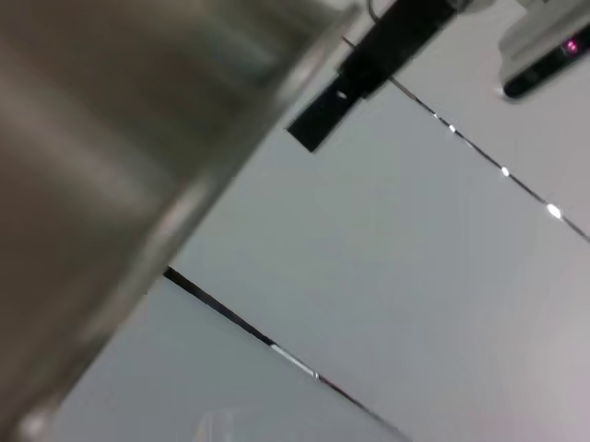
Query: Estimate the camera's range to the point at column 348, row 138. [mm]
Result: Roughly 732 mm from the viewpoint.
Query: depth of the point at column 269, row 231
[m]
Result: I'd say 0.794 m.
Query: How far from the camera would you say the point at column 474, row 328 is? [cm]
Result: 78.8 cm or so.
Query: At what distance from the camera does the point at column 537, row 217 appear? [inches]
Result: About 28.6 in from the camera.
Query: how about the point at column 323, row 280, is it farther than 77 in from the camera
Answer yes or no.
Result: No
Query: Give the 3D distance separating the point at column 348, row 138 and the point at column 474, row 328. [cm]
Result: Estimated: 32.1 cm.
